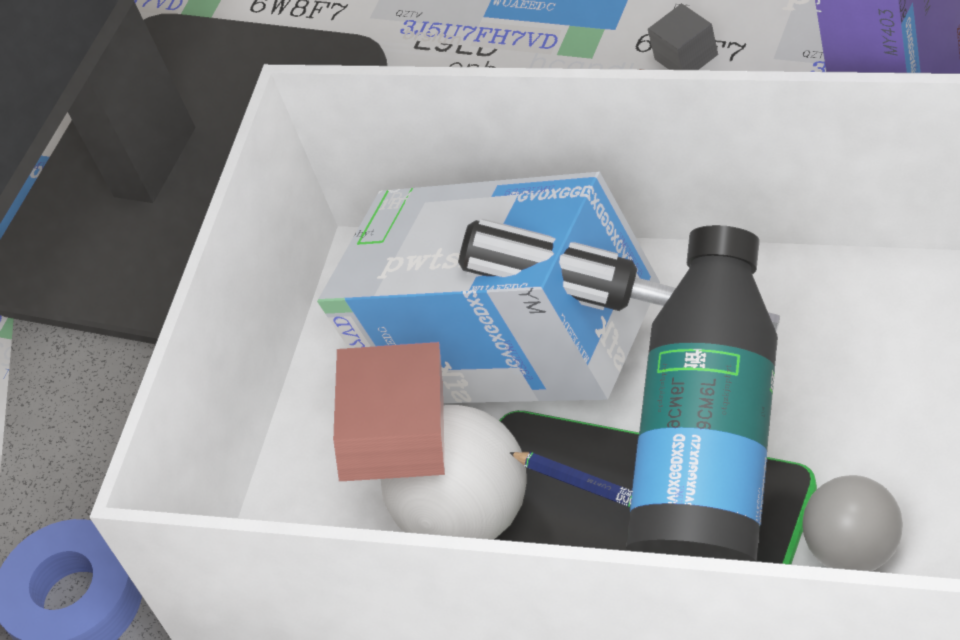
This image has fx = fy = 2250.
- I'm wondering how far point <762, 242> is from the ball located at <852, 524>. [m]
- 0.20 m
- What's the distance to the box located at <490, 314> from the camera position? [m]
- 1.00 m
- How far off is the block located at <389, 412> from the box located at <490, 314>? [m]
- 0.07 m
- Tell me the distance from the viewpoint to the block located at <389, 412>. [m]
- 0.96 m
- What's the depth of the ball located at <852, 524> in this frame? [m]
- 0.95 m
